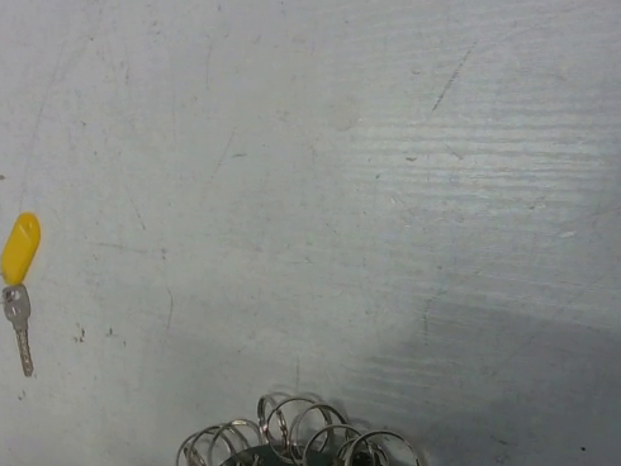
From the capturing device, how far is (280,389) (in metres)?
0.178

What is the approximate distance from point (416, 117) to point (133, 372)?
6.67 inches

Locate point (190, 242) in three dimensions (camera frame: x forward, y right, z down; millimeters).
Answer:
(194, -47, 4)

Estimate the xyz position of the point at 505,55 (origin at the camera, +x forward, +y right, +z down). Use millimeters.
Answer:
(124, 49, -45)

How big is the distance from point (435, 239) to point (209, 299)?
3.67 inches

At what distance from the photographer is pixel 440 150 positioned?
0.448ft

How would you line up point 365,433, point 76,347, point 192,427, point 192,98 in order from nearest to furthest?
point 365,433 → point 192,98 → point 192,427 → point 76,347

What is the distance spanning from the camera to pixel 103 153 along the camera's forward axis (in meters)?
0.217

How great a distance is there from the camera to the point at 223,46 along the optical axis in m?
0.173

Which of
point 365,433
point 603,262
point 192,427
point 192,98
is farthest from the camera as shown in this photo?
point 192,427

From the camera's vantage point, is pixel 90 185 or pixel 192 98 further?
pixel 90 185

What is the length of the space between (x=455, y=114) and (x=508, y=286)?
0.156 feet

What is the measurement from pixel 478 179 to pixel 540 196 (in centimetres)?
1.6

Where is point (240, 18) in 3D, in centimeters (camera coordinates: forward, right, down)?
(16.7, -2.4, -7.3)

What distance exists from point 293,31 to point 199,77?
4.3 centimetres

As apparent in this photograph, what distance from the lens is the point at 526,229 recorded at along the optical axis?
127mm

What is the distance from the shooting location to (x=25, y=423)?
28.9 centimetres

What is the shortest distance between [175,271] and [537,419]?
0.138m

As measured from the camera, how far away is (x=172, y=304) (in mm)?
205

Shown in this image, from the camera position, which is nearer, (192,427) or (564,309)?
(564,309)

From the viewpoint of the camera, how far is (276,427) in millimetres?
181

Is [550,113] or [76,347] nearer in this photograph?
[550,113]

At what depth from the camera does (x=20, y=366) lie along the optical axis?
0.932 ft
